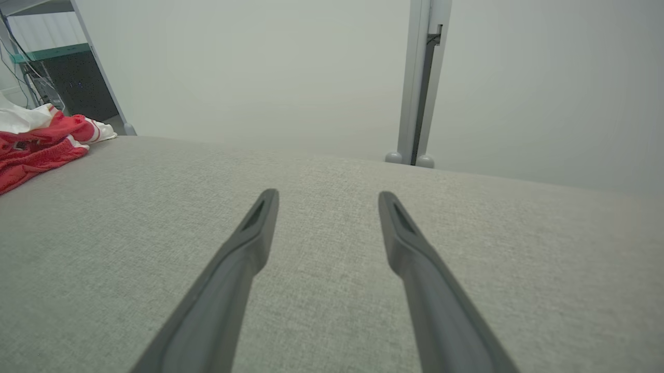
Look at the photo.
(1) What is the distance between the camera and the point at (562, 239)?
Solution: around 18.9 cm
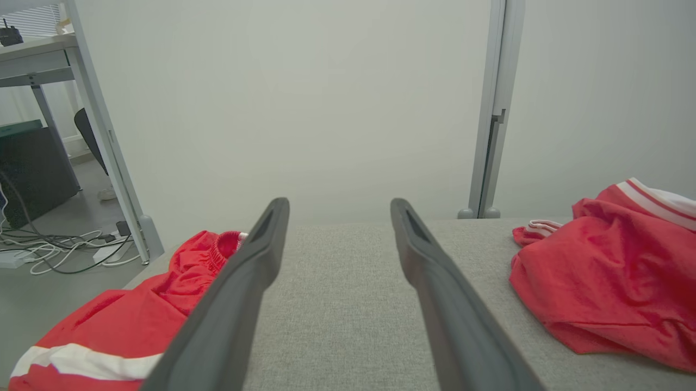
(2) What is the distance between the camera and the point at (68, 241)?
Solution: around 114.9 cm
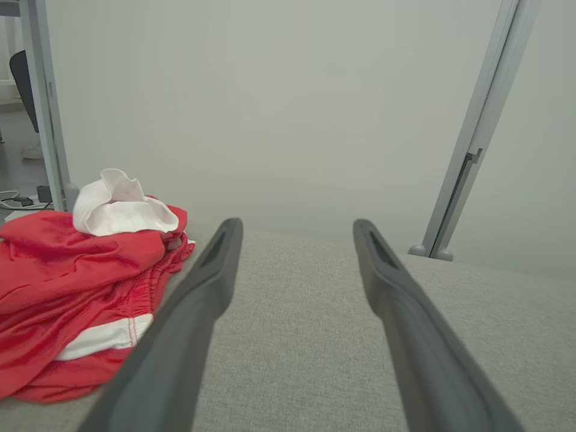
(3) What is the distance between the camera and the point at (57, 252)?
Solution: around 25.8 cm
